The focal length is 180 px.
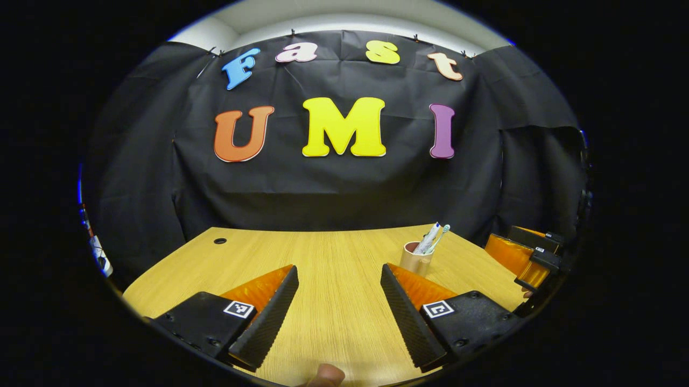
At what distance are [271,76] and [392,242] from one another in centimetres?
74.8

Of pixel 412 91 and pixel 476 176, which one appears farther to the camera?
pixel 476 176

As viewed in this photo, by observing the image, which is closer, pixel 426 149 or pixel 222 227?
pixel 426 149

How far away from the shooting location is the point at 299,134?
1.615ft

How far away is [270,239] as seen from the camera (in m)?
0.457

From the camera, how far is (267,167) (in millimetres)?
492

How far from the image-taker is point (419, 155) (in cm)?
43.9

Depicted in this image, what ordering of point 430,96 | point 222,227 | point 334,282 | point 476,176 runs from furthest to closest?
point 222,227 → point 476,176 → point 430,96 → point 334,282

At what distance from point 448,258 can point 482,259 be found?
0.334 ft

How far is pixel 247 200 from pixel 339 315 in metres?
0.460

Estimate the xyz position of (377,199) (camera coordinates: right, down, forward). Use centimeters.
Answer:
(10.1, 0.5, 48.0)

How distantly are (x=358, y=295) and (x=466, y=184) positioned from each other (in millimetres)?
503

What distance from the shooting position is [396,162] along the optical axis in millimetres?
450

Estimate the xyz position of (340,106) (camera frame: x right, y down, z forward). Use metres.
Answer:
(-0.005, -0.309, 0.450)

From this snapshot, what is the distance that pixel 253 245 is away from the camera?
42.0cm

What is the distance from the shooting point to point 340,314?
214 millimetres

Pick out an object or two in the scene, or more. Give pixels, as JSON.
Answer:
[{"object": "toothbrush", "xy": [444, 230]}]

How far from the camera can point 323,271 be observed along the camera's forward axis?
332 mm
